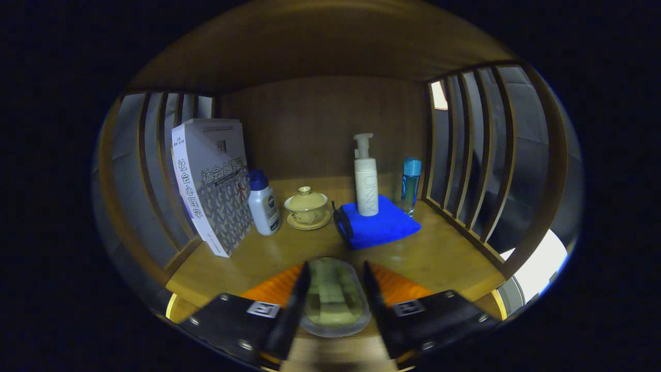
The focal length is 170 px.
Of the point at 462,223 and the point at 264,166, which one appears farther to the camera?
the point at 264,166

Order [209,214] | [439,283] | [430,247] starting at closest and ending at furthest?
1. [439,283]
2. [209,214]
3. [430,247]

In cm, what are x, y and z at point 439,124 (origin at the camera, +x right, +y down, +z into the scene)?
(24.5, -18.4, 30.9)

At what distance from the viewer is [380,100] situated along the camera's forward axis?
1.049 ft

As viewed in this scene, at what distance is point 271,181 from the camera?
15.32 inches

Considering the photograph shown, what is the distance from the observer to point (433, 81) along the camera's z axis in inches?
9.85

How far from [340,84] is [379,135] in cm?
16.2

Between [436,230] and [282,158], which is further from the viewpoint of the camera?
[282,158]

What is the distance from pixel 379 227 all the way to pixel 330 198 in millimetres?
165

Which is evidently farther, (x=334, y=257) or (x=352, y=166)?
(x=352, y=166)

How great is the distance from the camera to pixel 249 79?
244 mm

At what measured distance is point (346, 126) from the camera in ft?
1.133

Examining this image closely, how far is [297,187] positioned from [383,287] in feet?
1.116

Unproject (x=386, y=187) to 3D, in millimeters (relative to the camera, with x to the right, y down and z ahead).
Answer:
(130, -14, 410)

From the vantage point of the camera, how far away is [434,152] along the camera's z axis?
34.7cm

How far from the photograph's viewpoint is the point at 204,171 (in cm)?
18.9

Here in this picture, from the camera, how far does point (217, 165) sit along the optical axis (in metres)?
0.219

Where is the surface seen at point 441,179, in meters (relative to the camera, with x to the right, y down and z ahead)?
(0.254, -0.036, 0.342)

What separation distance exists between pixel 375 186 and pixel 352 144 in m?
0.125

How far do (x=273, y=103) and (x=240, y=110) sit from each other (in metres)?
0.086

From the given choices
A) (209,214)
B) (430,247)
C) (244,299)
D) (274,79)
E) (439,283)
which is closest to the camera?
(244,299)

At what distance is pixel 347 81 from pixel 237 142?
0.281 metres

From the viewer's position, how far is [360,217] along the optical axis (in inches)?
12.47
